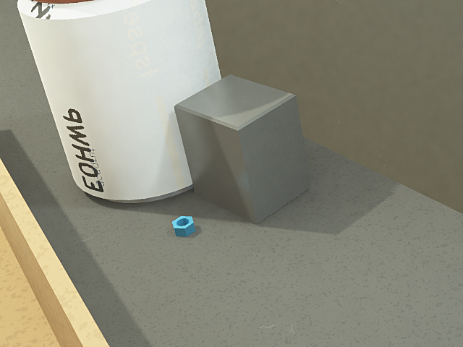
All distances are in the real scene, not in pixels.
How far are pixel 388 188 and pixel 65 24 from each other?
0.17 meters

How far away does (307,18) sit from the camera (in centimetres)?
72.9

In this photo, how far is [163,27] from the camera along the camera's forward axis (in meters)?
0.40

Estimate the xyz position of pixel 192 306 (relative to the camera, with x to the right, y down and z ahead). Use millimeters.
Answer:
(-17, 56, 373)

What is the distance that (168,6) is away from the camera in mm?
402

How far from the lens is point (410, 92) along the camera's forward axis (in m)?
0.66

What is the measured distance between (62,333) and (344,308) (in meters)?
0.11

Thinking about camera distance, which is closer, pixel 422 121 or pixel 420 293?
pixel 420 293

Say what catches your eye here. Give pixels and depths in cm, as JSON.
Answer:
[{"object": "nut", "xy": [184, 226], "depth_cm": 41.6}]

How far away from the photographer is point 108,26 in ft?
1.29

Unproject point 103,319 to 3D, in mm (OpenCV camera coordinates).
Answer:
(-54, 62, 376)

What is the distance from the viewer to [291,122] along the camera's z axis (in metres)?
0.41

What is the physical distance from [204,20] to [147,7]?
0.136ft

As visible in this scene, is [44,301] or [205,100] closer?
[44,301]

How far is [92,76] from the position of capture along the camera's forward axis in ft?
1.34

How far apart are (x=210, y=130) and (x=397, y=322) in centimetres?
12.4

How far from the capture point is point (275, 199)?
41.7 cm

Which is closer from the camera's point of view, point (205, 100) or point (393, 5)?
point (205, 100)
